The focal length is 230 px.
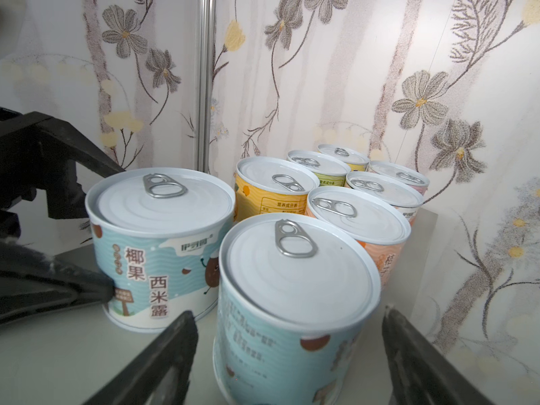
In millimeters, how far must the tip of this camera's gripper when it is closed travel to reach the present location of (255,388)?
27

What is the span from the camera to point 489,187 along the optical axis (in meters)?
0.36

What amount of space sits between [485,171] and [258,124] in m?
0.53

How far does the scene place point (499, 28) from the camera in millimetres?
311

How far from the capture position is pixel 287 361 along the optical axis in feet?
0.28

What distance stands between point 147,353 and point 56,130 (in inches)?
6.14

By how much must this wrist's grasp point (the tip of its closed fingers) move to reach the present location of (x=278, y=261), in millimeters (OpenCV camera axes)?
(-3, -22, 11)

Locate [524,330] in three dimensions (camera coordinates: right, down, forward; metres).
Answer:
(0.451, 0.214, 0.373)

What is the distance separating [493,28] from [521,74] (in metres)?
0.08

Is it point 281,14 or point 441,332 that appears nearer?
point 441,332

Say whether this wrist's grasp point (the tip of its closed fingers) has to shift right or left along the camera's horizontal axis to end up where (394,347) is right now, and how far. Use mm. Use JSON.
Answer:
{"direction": "right", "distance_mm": 36}

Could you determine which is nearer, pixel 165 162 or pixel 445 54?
pixel 445 54

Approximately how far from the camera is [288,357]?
8.4 cm

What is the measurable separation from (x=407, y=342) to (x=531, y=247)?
47.7cm

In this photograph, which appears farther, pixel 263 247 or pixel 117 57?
pixel 117 57

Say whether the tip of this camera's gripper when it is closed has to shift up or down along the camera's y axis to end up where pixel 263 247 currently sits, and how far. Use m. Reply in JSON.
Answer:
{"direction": "up", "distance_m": 0.027}

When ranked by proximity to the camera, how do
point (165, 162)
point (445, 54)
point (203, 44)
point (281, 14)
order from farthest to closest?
point (165, 162)
point (203, 44)
point (281, 14)
point (445, 54)

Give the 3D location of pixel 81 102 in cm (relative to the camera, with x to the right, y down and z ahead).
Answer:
(-42.9, -21.7, 55.8)

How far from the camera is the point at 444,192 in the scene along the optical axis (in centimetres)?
40.7

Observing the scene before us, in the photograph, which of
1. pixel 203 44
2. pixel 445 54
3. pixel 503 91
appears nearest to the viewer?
pixel 503 91

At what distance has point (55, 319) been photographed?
5.23 inches

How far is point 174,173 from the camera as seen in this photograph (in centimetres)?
16.5

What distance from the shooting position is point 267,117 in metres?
0.63

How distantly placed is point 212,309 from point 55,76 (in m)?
0.63

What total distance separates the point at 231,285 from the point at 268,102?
601 mm

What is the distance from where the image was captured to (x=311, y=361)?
85 mm

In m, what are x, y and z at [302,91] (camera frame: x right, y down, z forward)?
(0.081, -0.255, 0.547)
